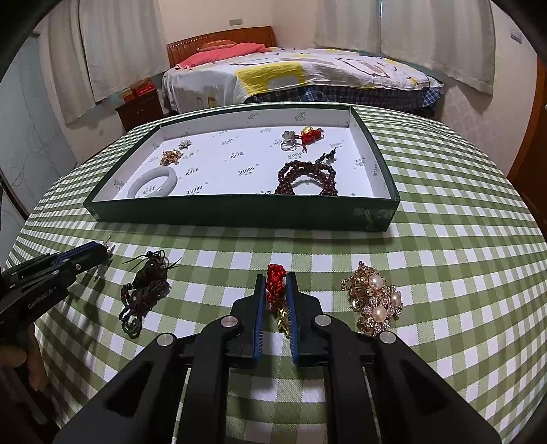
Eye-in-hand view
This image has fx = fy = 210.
**Depth estimate for point x=365, y=107, please.**
40.0 cm.

**Are the camera and the red charm at x=303, y=138 less than 10 cm apart? Answer yes or no.**
No.

**Tell me the distance from the camera to point x=334, y=183.**
17.9 cm.

